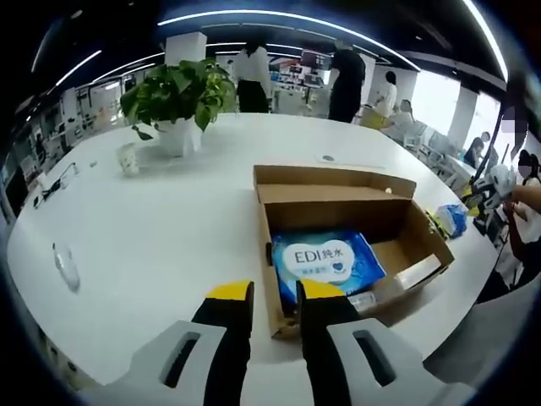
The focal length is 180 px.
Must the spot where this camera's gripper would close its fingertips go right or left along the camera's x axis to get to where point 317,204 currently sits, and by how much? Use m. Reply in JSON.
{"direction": "right", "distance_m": 0.059}

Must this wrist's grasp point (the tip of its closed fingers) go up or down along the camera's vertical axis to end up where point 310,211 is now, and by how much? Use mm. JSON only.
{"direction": "up", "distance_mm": 37}

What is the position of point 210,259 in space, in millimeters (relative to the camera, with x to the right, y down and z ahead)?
(-102, 89, 250)

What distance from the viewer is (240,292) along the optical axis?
92 millimetres

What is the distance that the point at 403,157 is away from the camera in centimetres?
74.2

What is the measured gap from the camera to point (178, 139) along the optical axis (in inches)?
17.57

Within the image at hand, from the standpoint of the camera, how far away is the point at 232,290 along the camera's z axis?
93 millimetres

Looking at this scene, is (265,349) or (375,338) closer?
(375,338)

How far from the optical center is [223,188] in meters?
0.387

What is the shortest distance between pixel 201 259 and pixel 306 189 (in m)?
0.232

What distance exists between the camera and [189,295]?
0.200 m

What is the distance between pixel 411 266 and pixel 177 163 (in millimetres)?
631

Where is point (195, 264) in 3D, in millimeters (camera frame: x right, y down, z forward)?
(-123, 96, 240)

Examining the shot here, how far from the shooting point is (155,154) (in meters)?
0.497

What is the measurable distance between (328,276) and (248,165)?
35.6 centimetres

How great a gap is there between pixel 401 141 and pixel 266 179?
3190 mm

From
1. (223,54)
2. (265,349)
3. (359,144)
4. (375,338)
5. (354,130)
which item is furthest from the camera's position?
(223,54)

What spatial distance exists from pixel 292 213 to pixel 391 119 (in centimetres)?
344.3

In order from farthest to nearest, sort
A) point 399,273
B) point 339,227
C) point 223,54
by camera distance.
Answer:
1. point 223,54
2. point 339,227
3. point 399,273

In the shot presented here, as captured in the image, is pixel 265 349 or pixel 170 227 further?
pixel 170 227

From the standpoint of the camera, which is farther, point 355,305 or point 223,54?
point 223,54

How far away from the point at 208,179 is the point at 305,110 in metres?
2.834

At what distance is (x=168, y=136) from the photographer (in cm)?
42.7

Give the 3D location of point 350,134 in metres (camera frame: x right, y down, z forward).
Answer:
(0.401, -0.365, 0.862)

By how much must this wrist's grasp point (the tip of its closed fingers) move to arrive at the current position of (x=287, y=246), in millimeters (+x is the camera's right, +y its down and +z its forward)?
(19, 15, 129)

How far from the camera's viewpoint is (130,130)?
73.1cm

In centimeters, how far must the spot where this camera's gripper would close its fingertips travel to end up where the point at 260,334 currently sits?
12.6
